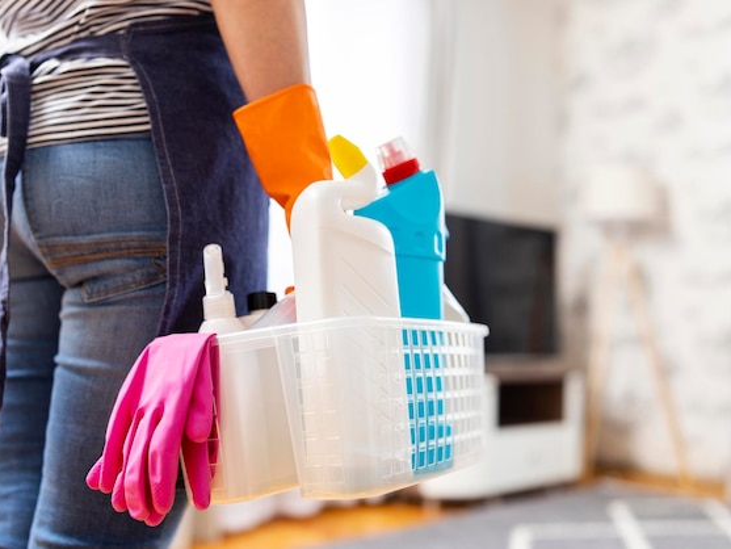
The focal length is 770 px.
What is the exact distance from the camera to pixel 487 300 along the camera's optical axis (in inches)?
127

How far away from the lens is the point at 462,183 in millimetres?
3423

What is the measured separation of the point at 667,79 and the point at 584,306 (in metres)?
1.10

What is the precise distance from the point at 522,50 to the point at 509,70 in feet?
0.50

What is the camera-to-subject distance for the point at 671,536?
7.41ft

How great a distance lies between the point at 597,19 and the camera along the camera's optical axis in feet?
12.3

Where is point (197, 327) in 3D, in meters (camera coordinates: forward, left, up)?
(0.66, 0.14, -0.05)

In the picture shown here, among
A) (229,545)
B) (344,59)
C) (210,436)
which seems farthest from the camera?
(344,59)

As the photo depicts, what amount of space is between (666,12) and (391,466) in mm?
3463

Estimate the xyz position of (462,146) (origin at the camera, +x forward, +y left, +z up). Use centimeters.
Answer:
(344, -43, 57)

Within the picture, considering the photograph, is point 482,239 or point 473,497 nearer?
point 473,497

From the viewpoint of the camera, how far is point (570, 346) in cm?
375

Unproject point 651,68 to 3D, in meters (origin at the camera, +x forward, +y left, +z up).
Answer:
(3.53, -1.31, 0.94)

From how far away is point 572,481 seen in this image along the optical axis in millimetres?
3118

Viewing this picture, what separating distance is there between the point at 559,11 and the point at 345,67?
1.76 meters

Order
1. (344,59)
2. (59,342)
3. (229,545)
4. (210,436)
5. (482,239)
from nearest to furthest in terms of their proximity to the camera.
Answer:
(210,436) → (59,342) → (229,545) → (344,59) → (482,239)

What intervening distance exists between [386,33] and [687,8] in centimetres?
147

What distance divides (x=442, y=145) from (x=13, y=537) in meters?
2.59

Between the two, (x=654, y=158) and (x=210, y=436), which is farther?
(x=654, y=158)

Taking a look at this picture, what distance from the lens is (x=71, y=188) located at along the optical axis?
0.64m

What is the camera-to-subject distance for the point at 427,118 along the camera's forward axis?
120 inches

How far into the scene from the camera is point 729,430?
314cm

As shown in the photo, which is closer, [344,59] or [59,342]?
[59,342]
